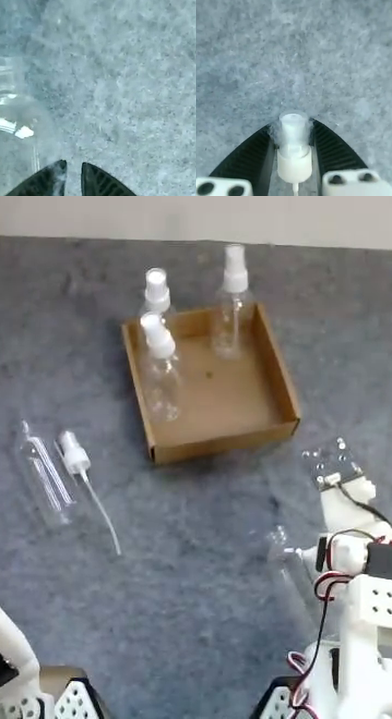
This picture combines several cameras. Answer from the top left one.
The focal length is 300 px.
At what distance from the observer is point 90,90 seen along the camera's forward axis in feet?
0.491

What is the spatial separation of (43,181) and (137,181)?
0.065 meters

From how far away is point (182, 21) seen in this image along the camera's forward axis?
15.2 cm

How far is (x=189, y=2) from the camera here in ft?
0.496

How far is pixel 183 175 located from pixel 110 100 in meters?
0.058

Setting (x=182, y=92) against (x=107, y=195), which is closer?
(x=107, y=195)

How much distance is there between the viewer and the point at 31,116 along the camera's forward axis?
0.461 ft

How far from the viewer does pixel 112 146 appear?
15.5cm

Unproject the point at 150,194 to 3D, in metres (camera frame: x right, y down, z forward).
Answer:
(0.028, 0.052, 0.160)

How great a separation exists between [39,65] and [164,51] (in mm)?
62

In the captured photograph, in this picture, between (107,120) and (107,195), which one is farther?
(107,120)

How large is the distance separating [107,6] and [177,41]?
0.039 m

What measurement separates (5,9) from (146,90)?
78 millimetres

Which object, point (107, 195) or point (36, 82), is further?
point (36, 82)

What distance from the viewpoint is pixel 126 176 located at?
158 mm

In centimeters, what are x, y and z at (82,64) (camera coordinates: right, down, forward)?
(-0.8, -1.6, 14.8)

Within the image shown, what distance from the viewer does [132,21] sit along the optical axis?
148 millimetres

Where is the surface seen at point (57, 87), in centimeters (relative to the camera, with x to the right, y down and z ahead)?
(-2.0, -0.5, 14.7)

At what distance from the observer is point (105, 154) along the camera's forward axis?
155 millimetres

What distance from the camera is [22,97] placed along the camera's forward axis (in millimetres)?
142

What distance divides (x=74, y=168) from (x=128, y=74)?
5.6 cm
